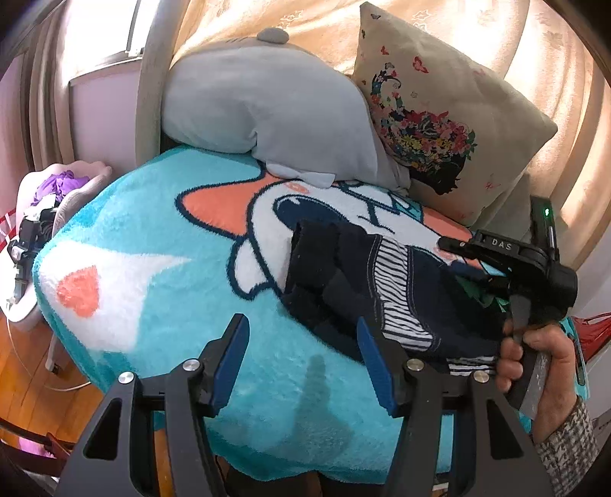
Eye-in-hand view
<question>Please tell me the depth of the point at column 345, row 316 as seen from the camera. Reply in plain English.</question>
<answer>The camera is separated from the point at column 345, row 316 by 15.4 cm.</answer>
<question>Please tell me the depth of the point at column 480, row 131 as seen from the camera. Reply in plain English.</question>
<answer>The camera is separated from the point at column 480, row 131 by 24.0 cm.</answer>
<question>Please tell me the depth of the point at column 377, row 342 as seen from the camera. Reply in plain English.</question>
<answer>The camera is separated from the point at column 377, row 342 by 9.0 cm.</answer>
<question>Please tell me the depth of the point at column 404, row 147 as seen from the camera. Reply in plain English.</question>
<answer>The camera is separated from the point at column 404, row 147 by 32.5 cm.</answer>
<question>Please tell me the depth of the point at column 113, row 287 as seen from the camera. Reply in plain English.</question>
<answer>The camera is separated from the point at column 113, row 287 by 14.4 cm.</answer>
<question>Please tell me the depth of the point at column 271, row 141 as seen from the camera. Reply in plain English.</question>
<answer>The camera is separated from the point at column 271, row 141 by 30.8 cm.</answer>
